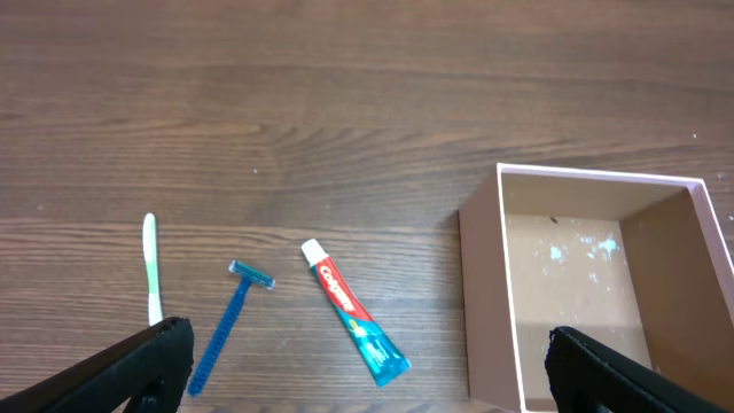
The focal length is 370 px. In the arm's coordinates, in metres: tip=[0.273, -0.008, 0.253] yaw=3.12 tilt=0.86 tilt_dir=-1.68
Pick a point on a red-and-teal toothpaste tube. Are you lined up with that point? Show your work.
Red-and-teal toothpaste tube: at (388, 363)
Going straight down, the gripper lands at: (337, 357)
Error right in the image ≈ 0.043 m
Error up in the image ≈ -0.005 m
Image right, in the arm's axes = (cos(yaw), sin(yaw)) = (cos(3.12), sin(3.12)) = (-1.000, 0.022)
Image up, in the arm's axes = (-sin(yaw), cos(yaw)) = (-0.022, -1.000)
Move = error right × image right + error up × image up = 0.043 × (-1.000, 0.022) + (-0.005) × (-0.022, -1.000) = (-0.043, 0.006) m
New position = tip + move = (0.273, -0.008) + (-0.043, 0.006) = (0.230, -0.002) m
Length of the move = √((-0.043)² + 0.006²) = 0.043 m
Lined up (within 0.02 m)? 0.043 ≥ 0.02, so no
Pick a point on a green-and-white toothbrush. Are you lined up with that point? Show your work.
Green-and-white toothbrush: at (149, 224)
Going straight down, the gripper lands at: (337, 357)
Error right in the image ≈ -0.187 m
Error up in the image ≈ 0.116 m
Image right, in the arm's axes = (cos(yaw), sin(yaw)) = (cos(3.12), sin(3.12)) = (-1.000, 0.022)
Image up, in the arm's axes = (-sin(yaw), cos(yaw)) = (-0.022, -1.000)
Move = error right × image right + error up × image up = -0.187 × (-1.000, 0.022) + 0.116 × (-0.022, -1.000) = (0.184, -0.120) m
New position = tip + move = (0.273, -0.008) + (0.184, -0.120) = (0.457, -0.128) m
Length of the move = √(0.184² + (-0.120)²) = 0.220 m
Lined up (within 0.02 m)? 0.220 ≥ 0.02, so no
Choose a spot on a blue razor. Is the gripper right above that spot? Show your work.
Blue razor: at (250, 275)
Going straight down, the gripper lands at: (337, 357)
Error right in the image ≈ -0.082 m
Error up in the image ≈ 0.067 m
Image right, in the arm's axes = (cos(yaw), sin(yaw)) = (cos(3.12), sin(3.12)) = (-1.000, 0.022)
Image up, in the arm's axes = (-sin(yaw), cos(yaw)) = (-0.022, -1.000)
Move = error right × image right + error up × image up = -0.082 × (-1.000, 0.022) + 0.067 × (-0.022, -1.000) = (0.081, -0.069) m
New position = tip + move = (0.273, -0.008) + (0.081, -0.069) = (0.354, -0.077) m
Length of the move = √(0.081² + (-0.069)²) = 0.106 m
Lined up (within 0.02 m)? 0.106 ≥ 0.02, so no
